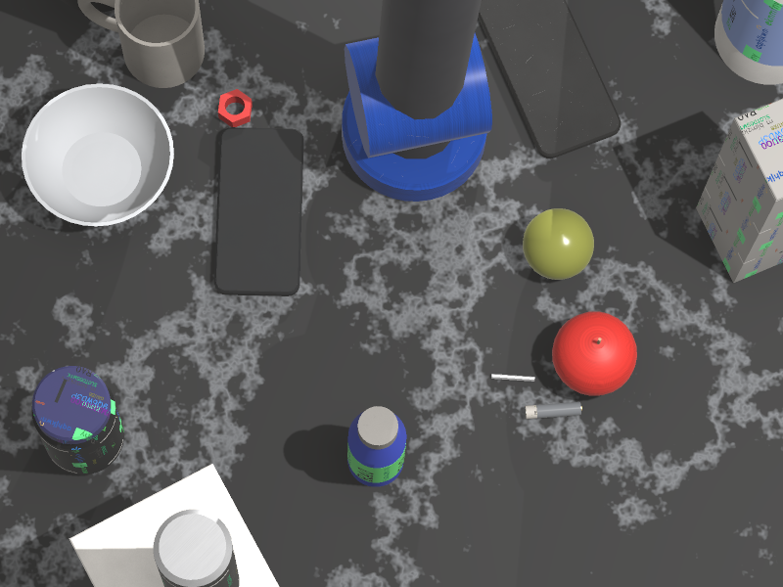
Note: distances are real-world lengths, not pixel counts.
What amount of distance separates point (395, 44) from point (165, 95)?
1.095ft

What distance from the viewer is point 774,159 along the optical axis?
1790 mm

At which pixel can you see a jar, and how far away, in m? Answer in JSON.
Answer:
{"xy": [77, 420], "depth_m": 1.817}

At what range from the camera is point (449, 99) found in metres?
1.850

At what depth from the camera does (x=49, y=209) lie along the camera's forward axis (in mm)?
1939

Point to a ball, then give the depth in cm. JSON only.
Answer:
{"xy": [558, 244], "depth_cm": 192.3}

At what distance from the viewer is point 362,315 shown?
1960mm

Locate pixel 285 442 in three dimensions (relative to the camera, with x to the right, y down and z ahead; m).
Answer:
(-0.083, 0.117, 1.927)

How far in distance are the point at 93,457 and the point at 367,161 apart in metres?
0.324

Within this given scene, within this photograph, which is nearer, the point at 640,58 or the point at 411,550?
the point at 411,550

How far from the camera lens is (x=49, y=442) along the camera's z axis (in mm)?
1832

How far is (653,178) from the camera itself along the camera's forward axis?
2000 mm

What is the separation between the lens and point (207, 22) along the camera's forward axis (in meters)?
2.031

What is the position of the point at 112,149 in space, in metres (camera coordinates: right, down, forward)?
(-0.227, -0.117, 1.992)

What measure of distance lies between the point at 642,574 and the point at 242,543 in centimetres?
32.9

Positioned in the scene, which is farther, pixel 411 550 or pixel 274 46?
pixel 274 46

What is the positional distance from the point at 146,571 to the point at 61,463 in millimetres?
157

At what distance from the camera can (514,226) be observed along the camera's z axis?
1.985m
